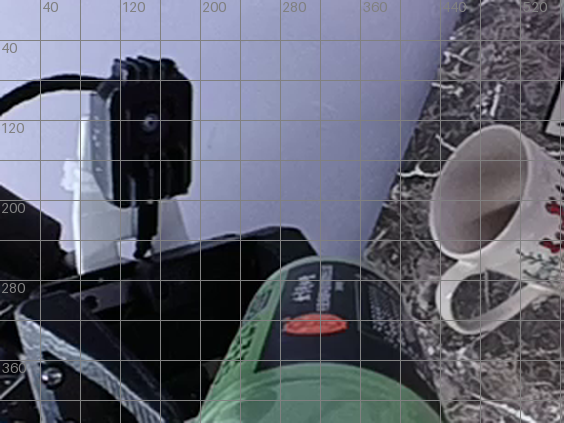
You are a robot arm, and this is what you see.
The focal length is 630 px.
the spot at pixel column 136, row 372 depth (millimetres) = 180
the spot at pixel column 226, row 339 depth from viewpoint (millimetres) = 267
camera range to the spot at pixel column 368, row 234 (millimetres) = 807
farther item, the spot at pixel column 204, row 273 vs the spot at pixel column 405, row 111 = spot at pixel column 405, row 111
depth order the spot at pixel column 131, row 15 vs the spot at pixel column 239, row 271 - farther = spot at pixel column 131, row 15
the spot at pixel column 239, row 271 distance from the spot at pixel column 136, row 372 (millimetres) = 93
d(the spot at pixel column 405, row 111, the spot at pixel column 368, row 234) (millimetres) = 166
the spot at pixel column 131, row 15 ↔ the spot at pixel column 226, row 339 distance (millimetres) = 500
